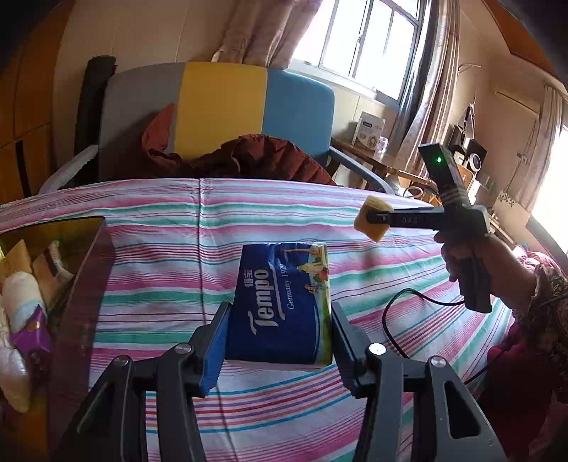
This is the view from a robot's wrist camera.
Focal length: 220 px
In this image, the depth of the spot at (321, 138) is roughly 39 inches.
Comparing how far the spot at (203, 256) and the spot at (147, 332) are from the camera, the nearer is the spot at (147, 332).
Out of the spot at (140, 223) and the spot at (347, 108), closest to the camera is the spot at (140, 223).
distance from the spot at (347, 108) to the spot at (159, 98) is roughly 46 inches
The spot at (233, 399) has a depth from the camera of 5 inches.
